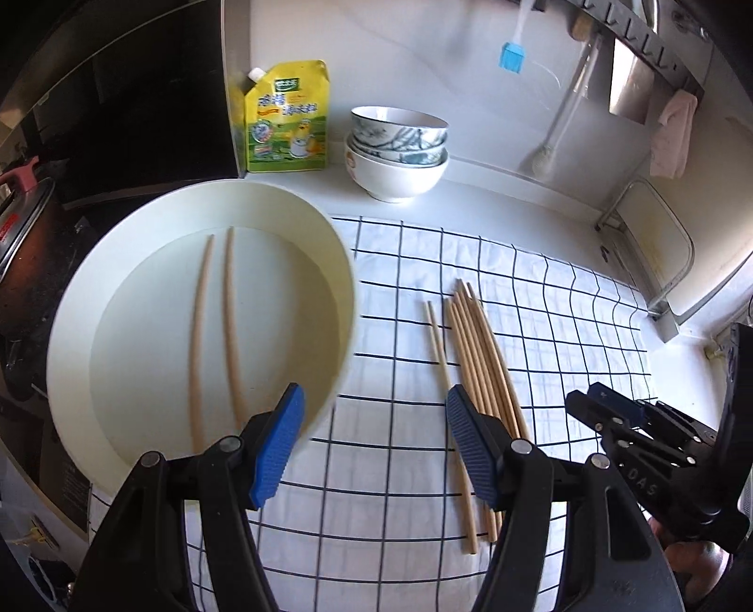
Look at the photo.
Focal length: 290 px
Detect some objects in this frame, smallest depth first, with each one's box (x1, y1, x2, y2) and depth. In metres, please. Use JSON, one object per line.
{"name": "wooden chopstick", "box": [188, 234, 215, 454], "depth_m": 0.178}
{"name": "white checkered cloth", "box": [186, 218, 654, 612], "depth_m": 0.179}
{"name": "wooden chopstick", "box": [223, 226, 246, 432], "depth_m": 0.208}
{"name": "white bowl", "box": [47, 179, 358, 495], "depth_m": 0.239}
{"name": "wooden chopstick", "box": [467, 284, 533, 442], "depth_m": 0.246}
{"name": "wooden chopstick", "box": [447, 299, 501, 542], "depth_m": 0.248}
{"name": "patterned ceramic bowl", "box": [351, 106, 449, 152], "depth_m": 0.254}
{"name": "wooden chopstick", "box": [425, 301, 478, 555], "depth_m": 0.263}
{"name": "patterned ceramic bowl", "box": [348, 135, 446, 166], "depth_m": 0.293}
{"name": "white bowl", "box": [345, 142, 449, 203], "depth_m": 0.312}
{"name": "yellow pouch", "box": [245, 60, 329, 172], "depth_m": 0.324}

